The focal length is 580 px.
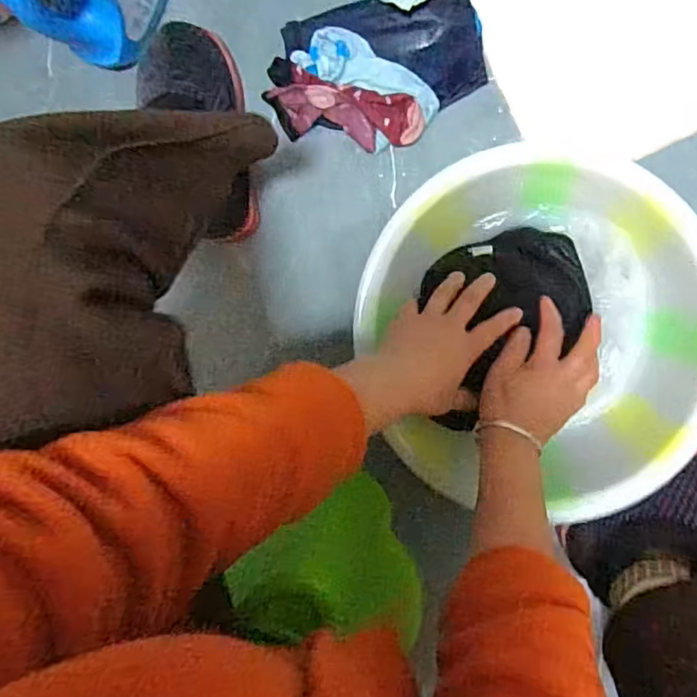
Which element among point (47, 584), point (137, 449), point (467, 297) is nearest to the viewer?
point (47, 584)

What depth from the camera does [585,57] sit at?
65.3 centimetres

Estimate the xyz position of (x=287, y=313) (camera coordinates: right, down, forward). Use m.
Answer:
(-0.063, -0.043, 0.674)

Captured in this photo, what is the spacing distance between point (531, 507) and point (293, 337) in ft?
1.088

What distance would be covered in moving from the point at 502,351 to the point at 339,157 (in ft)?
1.030

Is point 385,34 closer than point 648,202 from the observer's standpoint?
No

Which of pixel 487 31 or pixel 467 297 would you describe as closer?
pixel 467 297

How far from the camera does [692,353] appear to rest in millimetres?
523

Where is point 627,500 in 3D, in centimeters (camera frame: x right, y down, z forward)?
(27.2, 14.7, 54.1)

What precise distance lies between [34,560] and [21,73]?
651 mm

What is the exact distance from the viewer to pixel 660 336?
1.817ft

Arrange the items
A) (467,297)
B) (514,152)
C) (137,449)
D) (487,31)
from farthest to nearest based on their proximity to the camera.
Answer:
1. (487,31)
2. (514,152)
3. (467,297)
4. (137,449)

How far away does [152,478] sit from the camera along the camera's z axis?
0.274m

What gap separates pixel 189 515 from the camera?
11.08 inches

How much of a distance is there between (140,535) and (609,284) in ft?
1.665

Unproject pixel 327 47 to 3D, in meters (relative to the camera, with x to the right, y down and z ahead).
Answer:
(-0.020, -0.325, 0.600)

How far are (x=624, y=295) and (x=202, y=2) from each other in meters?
0.569

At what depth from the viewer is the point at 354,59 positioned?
0.599 metres

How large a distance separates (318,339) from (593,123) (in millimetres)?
408

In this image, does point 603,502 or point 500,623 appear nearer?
point 500,623

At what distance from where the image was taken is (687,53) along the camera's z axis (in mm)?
606

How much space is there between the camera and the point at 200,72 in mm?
600

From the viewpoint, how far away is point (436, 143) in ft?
2.072
